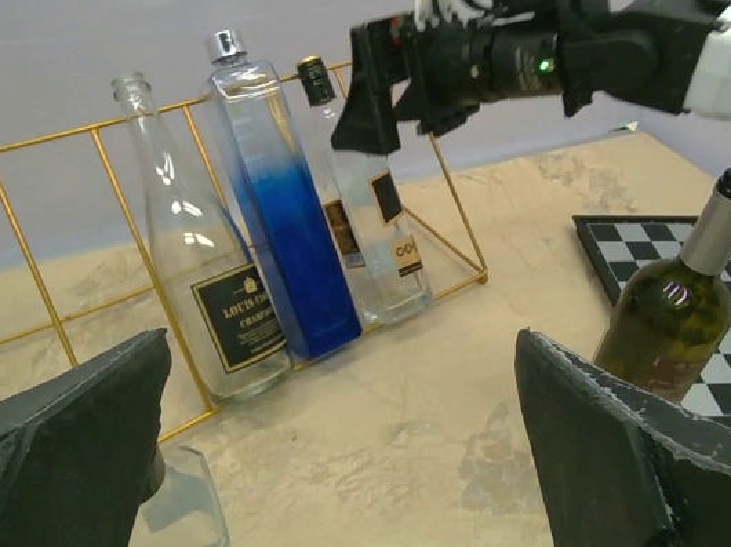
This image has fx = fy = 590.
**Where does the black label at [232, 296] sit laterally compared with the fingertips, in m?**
0.11 m left.

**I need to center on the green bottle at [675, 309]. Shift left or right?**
Right.

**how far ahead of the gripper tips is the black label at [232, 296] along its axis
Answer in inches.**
9 in.

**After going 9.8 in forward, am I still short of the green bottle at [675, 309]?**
No.

